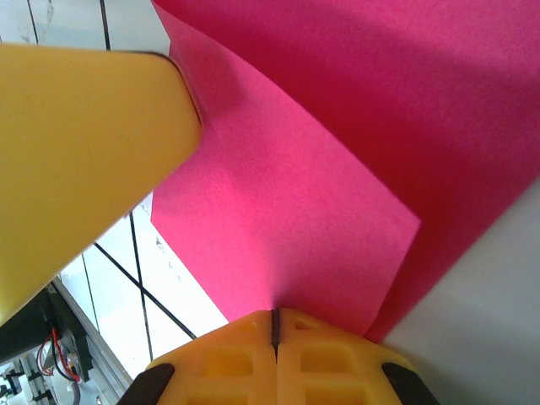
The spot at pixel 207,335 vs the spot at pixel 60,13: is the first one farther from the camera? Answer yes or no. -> no
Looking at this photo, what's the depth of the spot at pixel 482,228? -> 5.2 cm
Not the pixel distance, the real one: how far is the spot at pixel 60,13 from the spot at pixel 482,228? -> 19.2 cm
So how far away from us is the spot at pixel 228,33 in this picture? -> 7.8 cm
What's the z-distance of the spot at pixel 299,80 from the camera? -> 6.8 cm
